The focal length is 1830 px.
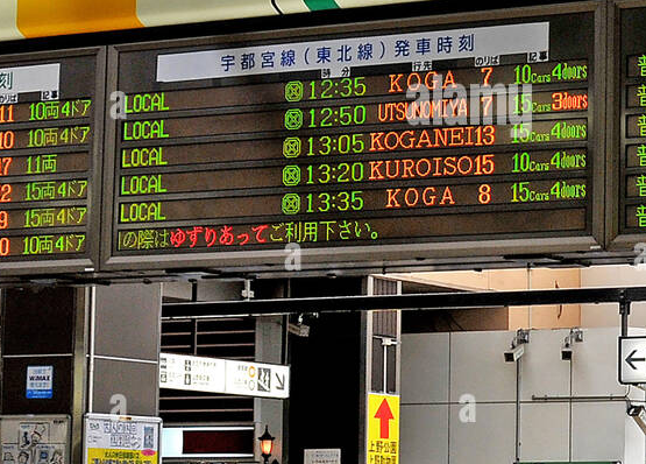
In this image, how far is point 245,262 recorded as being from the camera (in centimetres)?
526

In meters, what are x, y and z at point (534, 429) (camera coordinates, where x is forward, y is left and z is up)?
(22.24, -2.58, -2.40)

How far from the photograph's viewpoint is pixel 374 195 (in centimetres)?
509

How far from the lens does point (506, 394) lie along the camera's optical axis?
22643 mm

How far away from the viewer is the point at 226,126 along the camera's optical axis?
536cm

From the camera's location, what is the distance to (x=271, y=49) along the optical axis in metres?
5.34

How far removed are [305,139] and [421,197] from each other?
1.37 feet

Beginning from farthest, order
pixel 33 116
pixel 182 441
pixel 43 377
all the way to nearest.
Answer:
pixel 182 441 > pixel 43 377 > pixel 33 116

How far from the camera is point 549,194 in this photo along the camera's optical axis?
4.88 m

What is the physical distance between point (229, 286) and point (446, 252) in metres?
16.5

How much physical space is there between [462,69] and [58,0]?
140cm

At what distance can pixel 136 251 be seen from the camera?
5430 millimetres

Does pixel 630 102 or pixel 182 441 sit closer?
pixel 630 102

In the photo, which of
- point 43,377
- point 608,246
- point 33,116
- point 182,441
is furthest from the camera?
point 182,441

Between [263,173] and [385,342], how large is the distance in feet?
49.5

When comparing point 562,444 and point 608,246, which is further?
point 562,444

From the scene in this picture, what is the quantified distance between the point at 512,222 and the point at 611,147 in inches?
13.2

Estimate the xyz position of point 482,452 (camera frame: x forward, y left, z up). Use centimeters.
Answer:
(2268, -197, -273)

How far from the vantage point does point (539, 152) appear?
4.91 meters

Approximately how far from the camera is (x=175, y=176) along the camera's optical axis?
542 cm

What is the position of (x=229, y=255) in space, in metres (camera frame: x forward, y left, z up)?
(5.26, 0.26, -0.07)

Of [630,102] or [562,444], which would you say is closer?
[630,102]

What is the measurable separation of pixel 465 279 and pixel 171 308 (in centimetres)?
743
